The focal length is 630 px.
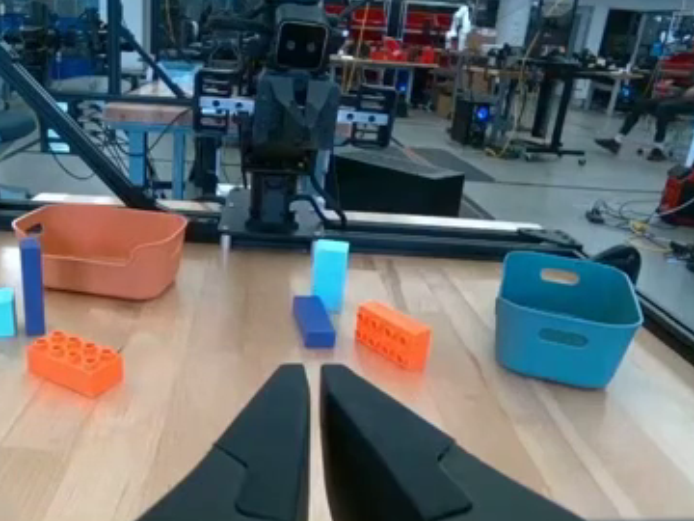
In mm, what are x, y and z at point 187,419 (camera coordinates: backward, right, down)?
(-390, -104, 103)

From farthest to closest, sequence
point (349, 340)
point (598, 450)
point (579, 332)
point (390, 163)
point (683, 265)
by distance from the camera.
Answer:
1. point (683, 265)
2. point (390, 163)
3. point (349, 340)
4. point (579, 332)
5. point (598, 450)

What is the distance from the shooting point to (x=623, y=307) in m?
0.547

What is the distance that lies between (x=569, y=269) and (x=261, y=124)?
31.7cm

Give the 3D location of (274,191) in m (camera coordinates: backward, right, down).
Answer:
(-0.731, -0.087, -0.080)

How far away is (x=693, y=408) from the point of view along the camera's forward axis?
0.491m

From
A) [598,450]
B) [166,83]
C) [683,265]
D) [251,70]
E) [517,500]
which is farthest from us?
[683,265]

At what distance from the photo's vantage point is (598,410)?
47.0 centimetres

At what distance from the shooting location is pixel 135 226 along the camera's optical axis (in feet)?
2.010

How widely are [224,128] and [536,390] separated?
351 millimetres

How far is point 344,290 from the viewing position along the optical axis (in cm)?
63.5

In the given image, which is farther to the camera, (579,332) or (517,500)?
(579,332)

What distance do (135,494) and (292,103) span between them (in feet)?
1.193

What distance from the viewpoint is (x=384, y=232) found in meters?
0.795

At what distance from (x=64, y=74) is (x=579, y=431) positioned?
2114mm

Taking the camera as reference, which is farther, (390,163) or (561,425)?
(390,163)

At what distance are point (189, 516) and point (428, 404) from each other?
40.4 centimetres

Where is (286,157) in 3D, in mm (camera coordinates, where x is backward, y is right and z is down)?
(-721, -73, -118)

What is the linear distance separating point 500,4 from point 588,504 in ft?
18.597

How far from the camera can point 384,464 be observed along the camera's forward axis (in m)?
0.071

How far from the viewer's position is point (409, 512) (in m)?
0.064

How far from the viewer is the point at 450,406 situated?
0.448m

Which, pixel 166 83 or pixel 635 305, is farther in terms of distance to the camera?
pixel 166 83
